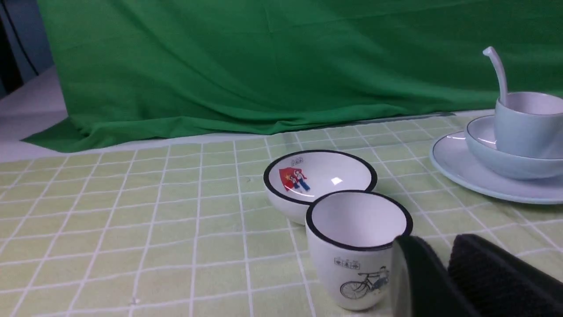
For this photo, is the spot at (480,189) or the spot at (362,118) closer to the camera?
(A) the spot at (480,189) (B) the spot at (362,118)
(A)

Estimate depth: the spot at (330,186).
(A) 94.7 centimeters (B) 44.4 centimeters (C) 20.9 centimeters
(B)

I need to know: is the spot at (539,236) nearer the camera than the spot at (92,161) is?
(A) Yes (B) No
(A)

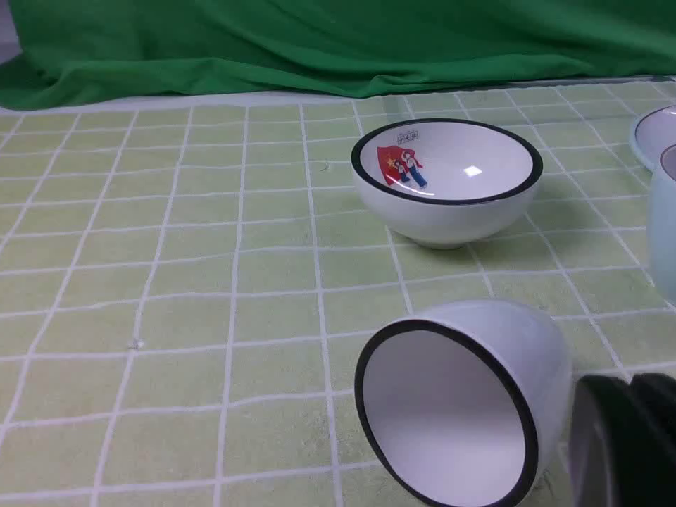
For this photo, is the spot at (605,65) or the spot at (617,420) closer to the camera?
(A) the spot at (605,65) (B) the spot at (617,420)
(B)

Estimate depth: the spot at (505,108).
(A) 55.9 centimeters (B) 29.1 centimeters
(A)

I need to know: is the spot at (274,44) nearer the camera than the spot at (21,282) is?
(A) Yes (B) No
(B)

